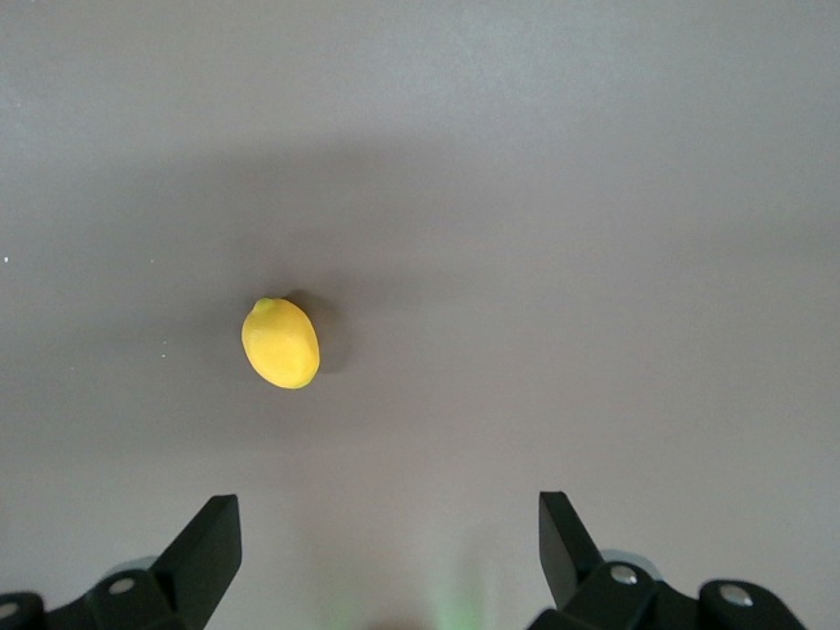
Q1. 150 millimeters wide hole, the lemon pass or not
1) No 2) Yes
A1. 2)

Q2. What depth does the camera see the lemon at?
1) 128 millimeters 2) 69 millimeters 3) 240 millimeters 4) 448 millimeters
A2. 4)

